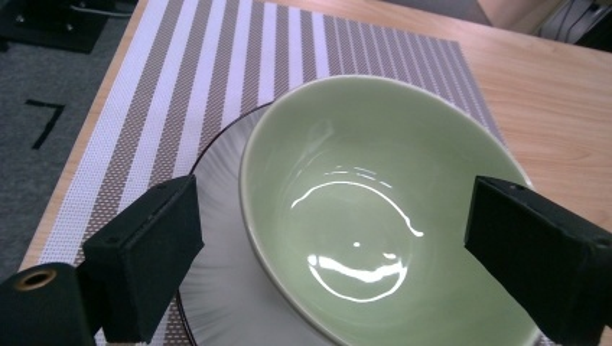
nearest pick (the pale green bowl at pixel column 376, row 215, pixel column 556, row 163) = pale green bowl at pixel column 376, row 215
